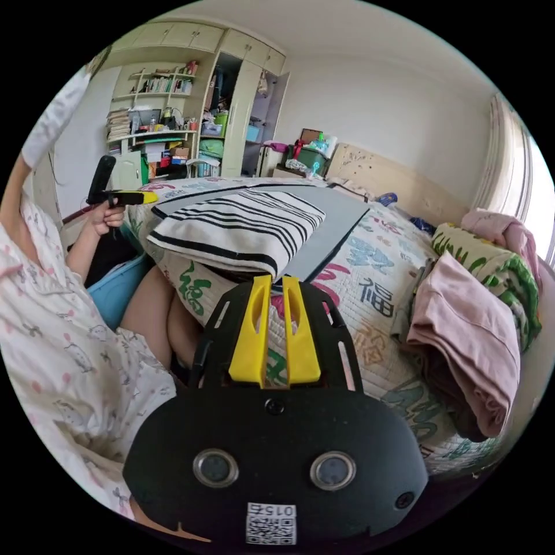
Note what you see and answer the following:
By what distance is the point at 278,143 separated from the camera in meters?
2.729

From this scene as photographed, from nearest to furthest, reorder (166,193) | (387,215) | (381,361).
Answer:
(381,361) → (166,193) → (387,215)

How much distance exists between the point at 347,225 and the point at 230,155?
377.9 cm

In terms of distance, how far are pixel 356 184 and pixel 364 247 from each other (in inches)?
109.36

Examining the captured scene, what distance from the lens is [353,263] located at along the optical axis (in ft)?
1.662

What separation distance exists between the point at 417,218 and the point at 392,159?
50.83 inches

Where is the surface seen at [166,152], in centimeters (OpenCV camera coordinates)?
(-230.1, -267.5, 225.5)

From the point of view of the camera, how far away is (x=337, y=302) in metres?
0.369

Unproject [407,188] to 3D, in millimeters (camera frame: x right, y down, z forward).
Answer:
(2439, -1750, 2162)

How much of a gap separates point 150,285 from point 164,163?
3.541 m

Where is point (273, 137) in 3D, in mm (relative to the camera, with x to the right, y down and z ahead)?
(-101, -3570, 3083)

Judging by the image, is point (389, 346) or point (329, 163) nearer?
point (389, 346)

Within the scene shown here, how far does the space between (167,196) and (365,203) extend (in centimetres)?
212.0

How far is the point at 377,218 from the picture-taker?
1.152m

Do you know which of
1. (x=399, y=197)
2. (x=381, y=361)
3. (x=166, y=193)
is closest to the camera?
(x=381, y=361)

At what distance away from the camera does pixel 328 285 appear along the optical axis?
404 mm

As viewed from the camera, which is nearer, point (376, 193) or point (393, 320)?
point (393, 320)

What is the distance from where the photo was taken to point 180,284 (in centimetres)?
48.7

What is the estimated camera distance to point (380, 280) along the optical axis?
1.549ft

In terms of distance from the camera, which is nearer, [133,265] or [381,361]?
[381,361]

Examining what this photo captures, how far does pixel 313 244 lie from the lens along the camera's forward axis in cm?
52.0

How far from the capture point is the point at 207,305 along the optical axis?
1.400 ft

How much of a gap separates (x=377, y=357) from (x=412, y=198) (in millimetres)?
3463
